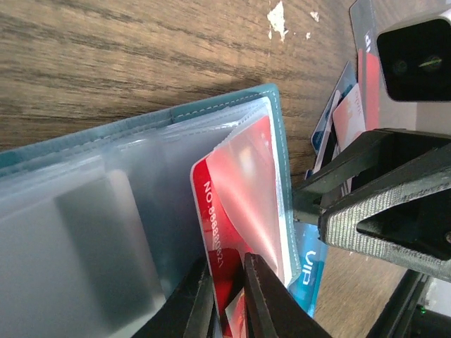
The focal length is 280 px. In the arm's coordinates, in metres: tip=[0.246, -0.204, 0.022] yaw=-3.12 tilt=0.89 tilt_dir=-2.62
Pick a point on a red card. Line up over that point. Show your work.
Red card: at (239, 177)
Going straight down, the gripper lands at: (230, 271)
Error right in the picture ≈ 0.007 m
Error up in the picture ≈ 0.032 m
Picture right, in the arm's axes = (cos(yaw), sin(yaw)) = (cos(-3.12), sin(-3.12)) = (-1.000, -0.022)
Picture up, in the arm's axes = (-sin(yaw), cos(yaw)) = (0.022, -1.000)
Move = error right × picture right + error up × picture up = 0.007 × (-1.000, -0.022) + 0.032 × (0.022, -1.000) = (-0.006, -0.032) m
Target = tip + move = (0.246, -0.204) + (-0.006, -0.032) = (0.240, -0.236) m
Length of the move = √((-0.006)² + (-0.032)²) = 0.033 m
Lined up to begin with (within 0.02 m)? 0.033 ≥ 0.02, so no
